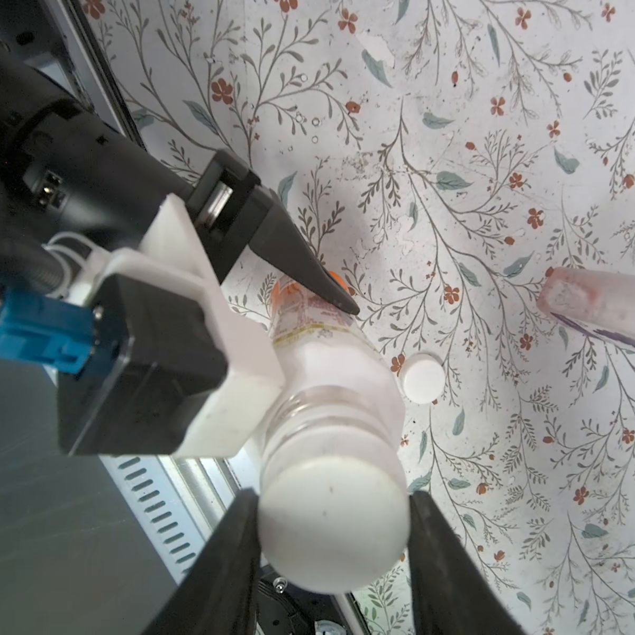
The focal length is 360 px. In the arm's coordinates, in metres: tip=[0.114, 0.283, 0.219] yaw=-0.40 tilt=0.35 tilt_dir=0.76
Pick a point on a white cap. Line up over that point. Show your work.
White cap: at (333, 527)
Going straight down, the gripper lands at: (336, 513)
Error right in the picture: about -0.003 m
Error up in the picture: about 0.004 m
Picture right, in the arm's axes = (cos(yaw), sin(yaw)) = (cos(-0.40), sin(-0.40)) = (0.921, -0.389)
Picture up, in the arm's axes = (-sin(yaw), cos(yaw)) = (0.389, 0.921)
Move = error right * picture right + error up * picture up = -0.003 * (0.921, -0.389) + 0.004 * (0.389, 0.921) = (-0.001, 0.005) m
Target = tip + move = (0.114, 0.283) + (-0.001, 0.005) = (0.113, 0.288) m
Length of the move = sqrt((-0.001)^2 + 0.005^2) = 0.005 m
Already lined up (within 0.02 m)? 0.005 < 0.02, so yes
